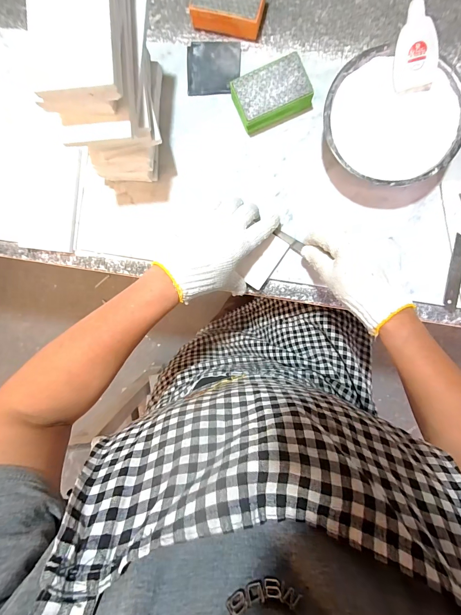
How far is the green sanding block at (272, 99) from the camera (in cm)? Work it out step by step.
Opposite edges: (237, 110), (308, 77)
Actual size ≈ 10.6 cm
Size in pixels = √((308 − 237)² + (110 − 77)²) = 78 px
Focal length ≈ 290 px
Distance = focal length × actual size / size in pixels = 290 × 10.6 / 78 = 39.4 cm
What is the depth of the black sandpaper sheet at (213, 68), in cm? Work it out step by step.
Opposite edges: (213, 41), (213, 95)
Actual size ≈ 7.5 cm
Size in pixels = 95 − 41 = 54 px
Distance = focal length × actual size / size in pixels = 290 × 7.5 / 54 = 40.3 cm
